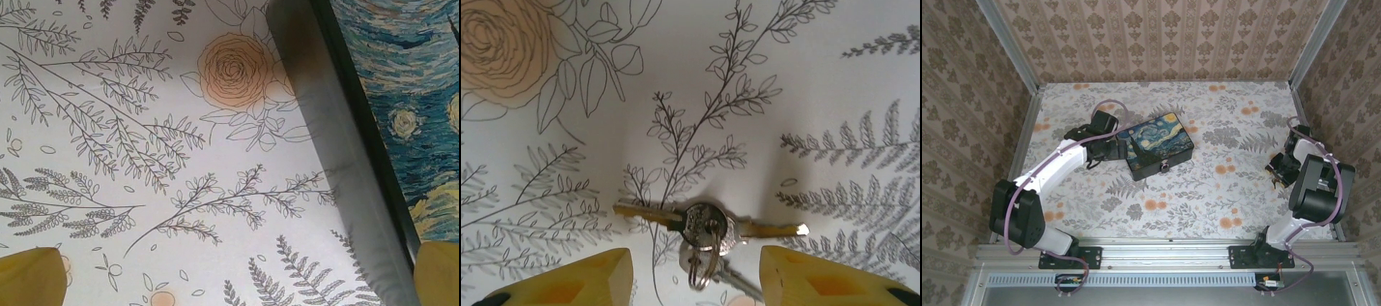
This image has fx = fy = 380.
> What forward advance puts the fingertips level with the box at (404, 35)? (in cm) Tell me briefly.
4.8cm along the approach axis.
> Which way should I jog the tool to line it up with the box at (404, 35), left or right? Tell me briefly.
Right.
